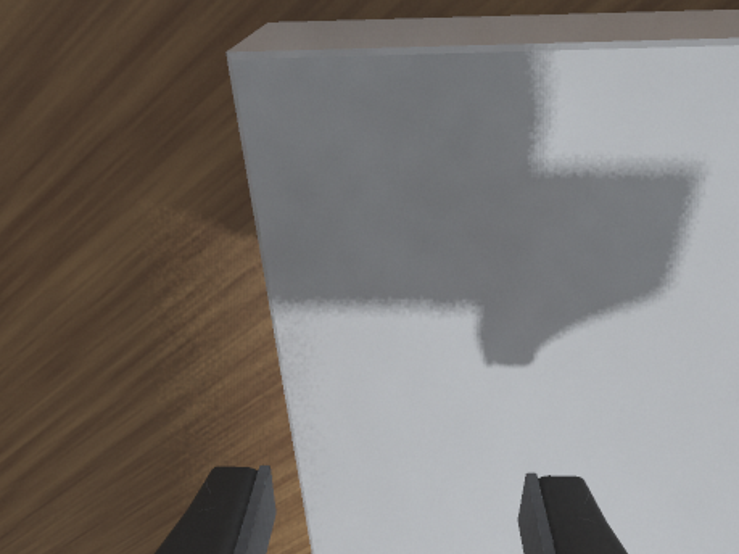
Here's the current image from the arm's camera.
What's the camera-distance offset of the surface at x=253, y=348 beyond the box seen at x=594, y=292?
48 millimetres.

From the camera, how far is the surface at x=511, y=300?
95 millimetres.

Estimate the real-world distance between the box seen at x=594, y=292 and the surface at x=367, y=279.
38 millimetres.

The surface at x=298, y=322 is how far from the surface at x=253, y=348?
47 millimetres.

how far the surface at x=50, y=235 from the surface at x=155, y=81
44 millimetres.

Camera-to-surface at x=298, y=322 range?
99 millimetres.

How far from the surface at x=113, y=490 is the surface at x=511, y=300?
135 millimetres.

